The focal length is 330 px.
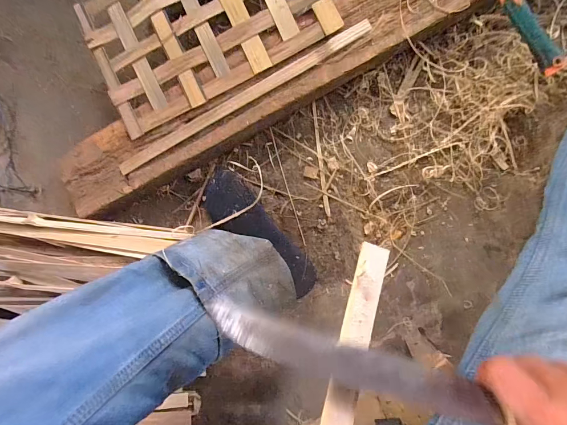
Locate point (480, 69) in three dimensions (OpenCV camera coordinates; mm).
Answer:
(282, -206, 476)

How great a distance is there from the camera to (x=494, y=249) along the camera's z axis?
47.6 centimetres

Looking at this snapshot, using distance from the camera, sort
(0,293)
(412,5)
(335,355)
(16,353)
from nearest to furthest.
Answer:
1. (335,355)
2. (16,353)
3. (412,5)
4. (0,293)

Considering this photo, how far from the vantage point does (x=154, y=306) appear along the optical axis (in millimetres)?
341

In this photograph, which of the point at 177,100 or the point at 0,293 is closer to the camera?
the point at 177,100

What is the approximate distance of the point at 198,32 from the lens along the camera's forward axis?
1.594ft

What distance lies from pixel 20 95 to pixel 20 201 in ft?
0.640

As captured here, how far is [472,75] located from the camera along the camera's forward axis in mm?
480

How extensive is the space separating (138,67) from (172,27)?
7.7 centimetres

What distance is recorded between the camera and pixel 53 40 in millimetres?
597

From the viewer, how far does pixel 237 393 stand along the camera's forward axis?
529 mm

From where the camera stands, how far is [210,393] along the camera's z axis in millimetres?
524

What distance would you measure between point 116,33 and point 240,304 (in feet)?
1.455

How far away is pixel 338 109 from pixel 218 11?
0.742 feet

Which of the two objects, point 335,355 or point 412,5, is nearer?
point 335,355

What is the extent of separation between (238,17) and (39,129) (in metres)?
0.405

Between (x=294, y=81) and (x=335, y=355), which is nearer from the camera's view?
(x=335, y=355)

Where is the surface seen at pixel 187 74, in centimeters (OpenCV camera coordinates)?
(-14.2, -20.4, 49.1)

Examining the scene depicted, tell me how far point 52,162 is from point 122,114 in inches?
7.33

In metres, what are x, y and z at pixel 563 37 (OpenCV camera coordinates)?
(0.392, -0.245, 0.464)

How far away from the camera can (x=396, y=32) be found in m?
0.453

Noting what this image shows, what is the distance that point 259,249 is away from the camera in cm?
41.6

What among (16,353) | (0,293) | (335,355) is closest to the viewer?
(335,355)
